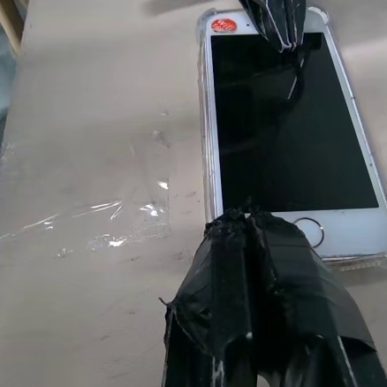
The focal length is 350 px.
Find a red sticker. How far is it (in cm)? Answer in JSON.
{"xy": [223, 25], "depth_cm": 15.7}
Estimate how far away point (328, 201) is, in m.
0.12
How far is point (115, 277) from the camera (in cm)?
11.2
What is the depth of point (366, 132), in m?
0.13
